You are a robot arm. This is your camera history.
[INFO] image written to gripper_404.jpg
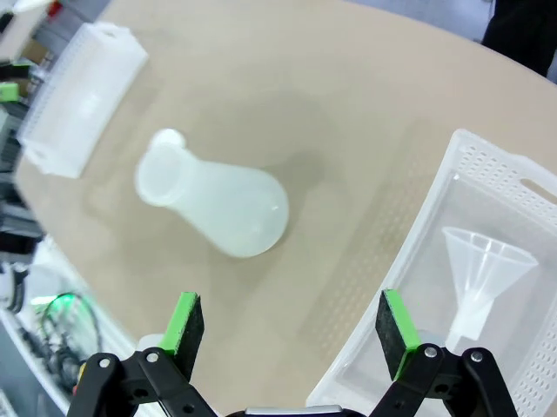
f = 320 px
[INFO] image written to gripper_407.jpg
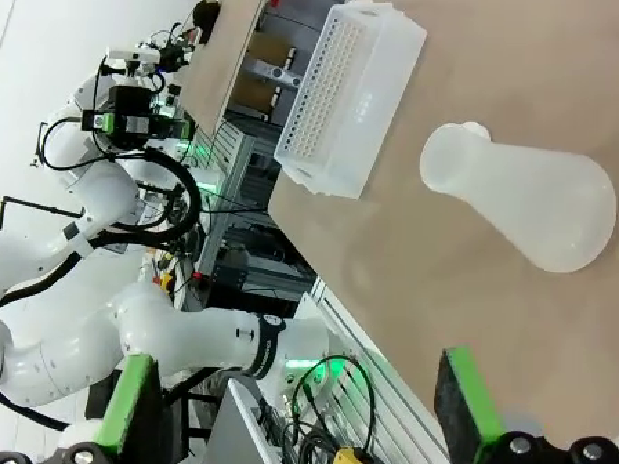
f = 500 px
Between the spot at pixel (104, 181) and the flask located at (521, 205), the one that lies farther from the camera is the spot at pixel (104, 181).
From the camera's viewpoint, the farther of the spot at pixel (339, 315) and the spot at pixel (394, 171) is the spot at pixel (339, 315).
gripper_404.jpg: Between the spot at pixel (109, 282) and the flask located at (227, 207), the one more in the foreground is the flask located at (227, 207).
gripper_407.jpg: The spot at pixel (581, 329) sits 14.6 inches from the camera.
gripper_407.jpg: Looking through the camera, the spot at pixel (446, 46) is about 24.3 inches away.
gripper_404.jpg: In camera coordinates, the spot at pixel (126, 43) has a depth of 17.3 inches.
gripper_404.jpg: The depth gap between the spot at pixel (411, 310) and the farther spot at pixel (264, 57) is 4.6 inches.
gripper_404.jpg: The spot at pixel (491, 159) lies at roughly 9.7 inches from the camera.
